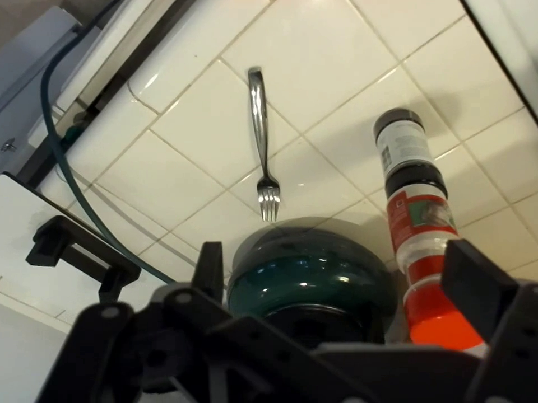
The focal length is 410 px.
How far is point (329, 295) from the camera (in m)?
0.450
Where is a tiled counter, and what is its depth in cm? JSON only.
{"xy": [312, 45], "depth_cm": 34.8}
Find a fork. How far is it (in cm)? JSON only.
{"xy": [260, 129], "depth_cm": 40.2}
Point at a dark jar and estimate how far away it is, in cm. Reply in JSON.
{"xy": [404, 146], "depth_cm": 33.8}
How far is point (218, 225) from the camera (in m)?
0.513
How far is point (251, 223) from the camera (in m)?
0.503
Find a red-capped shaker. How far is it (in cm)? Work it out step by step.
Position in the image: (423, 223)
Edges: (391, 237), (454, 224)
Span in the image = sqrt((454 - 391)**2 + (237 - 224)**2) = 64 px
Actual span ~ 4.2 cm
Distance from the camera = focal length * actual span / span in the image = 410 * 4.2 / 64 = 26.9 cm
